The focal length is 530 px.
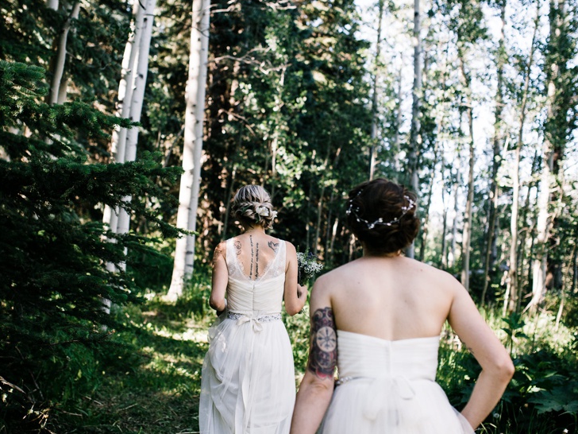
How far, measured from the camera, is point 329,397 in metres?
2.30

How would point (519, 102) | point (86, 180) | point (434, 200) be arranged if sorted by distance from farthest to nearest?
point (434, 200), point (519, 102), point (86, 180)

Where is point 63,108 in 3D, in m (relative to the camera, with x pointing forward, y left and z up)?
(3.29, 1.45, 0.70)

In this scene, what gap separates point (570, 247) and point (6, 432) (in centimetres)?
1644

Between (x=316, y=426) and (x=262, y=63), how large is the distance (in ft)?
37.1

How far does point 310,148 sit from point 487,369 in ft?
59.6

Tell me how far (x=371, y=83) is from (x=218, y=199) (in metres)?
8.70

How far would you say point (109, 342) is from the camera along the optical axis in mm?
3481

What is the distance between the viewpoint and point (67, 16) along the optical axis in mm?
5731

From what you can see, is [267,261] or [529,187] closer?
[267,261]

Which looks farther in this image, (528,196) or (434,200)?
(434,200)

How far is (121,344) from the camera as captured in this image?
3528 millimetres

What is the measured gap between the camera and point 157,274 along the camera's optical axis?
45.9 feet

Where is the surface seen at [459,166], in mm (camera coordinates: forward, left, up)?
(31427, -9969, 2967)

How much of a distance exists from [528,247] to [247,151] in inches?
362

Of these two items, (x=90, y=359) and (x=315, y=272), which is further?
(x=315, y=272)

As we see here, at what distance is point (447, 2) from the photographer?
51.4 ft

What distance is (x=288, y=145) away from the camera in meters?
16.0

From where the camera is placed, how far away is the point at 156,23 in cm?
1791

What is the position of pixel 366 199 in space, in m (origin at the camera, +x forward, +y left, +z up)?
(2.31, -0.34, 0.07)

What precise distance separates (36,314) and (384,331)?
8.77 ft

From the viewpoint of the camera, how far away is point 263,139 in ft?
53.5

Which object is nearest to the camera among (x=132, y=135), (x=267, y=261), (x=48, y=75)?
(x=267, y=261)
